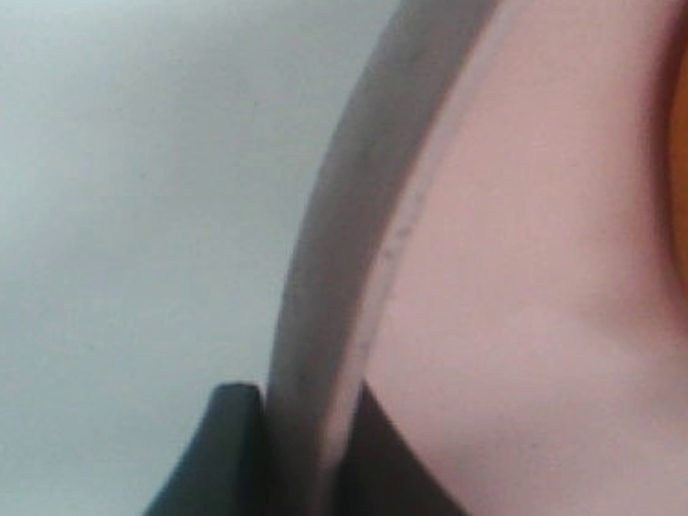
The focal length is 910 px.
which one is more distant the point at <158, 55> or the point at <549, 75> The point at <158, 55>.
Estimate depth: the point at <46, 19>. 7.7in.
Now determine: the point at <138, 77> or the point at <262, 235>, which is farther from the camera? The point at <262, 235>.
Quick one: depth of the point at <105, 511>? 10.1in.
quick q: the point at <591, 235> under 3in from the cam? Return a boolean. False
